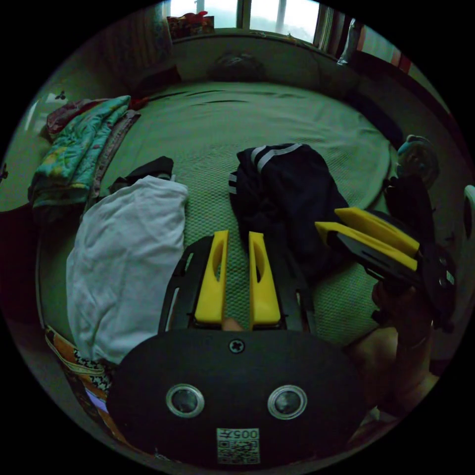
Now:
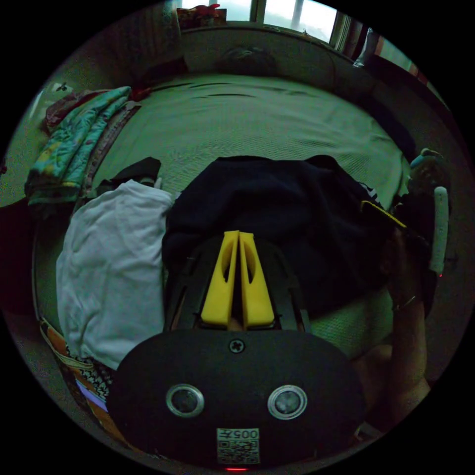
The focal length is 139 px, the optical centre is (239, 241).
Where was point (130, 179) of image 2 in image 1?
[147, 175]
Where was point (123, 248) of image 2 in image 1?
[145, 235]
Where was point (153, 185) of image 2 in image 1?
[169, 179]
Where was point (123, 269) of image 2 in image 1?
[145, 255]
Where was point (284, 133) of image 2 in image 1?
[279, 133]
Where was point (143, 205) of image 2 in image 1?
[163, 195]
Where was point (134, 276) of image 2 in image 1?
[156, 260]
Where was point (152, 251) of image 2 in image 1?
[174, 235]
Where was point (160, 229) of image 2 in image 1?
[180, 216]
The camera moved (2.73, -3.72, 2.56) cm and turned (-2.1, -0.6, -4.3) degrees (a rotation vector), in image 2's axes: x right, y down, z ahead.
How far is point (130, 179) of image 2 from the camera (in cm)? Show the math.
Match in image 1: (147, 175)
Lens distortion: too large to triangulate
Depth: about 18.0 cm
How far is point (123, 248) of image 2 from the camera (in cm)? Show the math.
Match in image 1: (145, 235)
Lens distortion: too large to triangulate
Depth: about 16.0 cm
